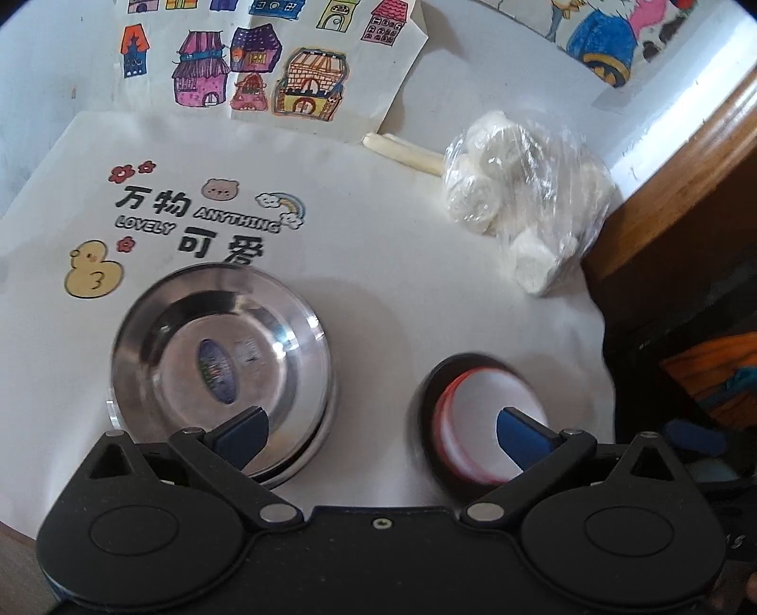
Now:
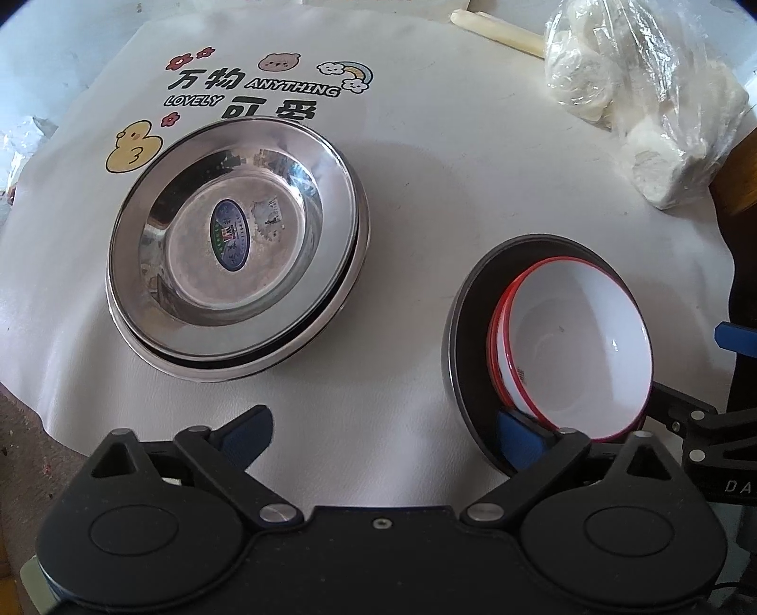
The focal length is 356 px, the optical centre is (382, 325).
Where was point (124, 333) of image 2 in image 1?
hidden
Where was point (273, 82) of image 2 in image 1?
[219, 213]
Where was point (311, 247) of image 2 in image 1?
[292, 381]
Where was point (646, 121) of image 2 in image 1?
[527, 233]
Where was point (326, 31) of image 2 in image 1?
[257, 156]
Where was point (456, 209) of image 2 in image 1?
[387, 333]
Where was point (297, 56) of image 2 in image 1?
[235, 183]
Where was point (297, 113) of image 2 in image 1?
[247, 250]
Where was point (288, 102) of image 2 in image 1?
[237, 238]
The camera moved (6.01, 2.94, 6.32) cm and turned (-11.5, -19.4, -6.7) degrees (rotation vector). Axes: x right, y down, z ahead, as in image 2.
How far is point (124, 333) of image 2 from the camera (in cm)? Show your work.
Same point in image 1: hidden, so can't triangulate
Depth by eye ≈ 16.1 cm
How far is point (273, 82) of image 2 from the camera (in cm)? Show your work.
Same point in image 1: (219, 213)
Lens distortion: too large to triangulate
Depth by eye ≈ 24.4 cm
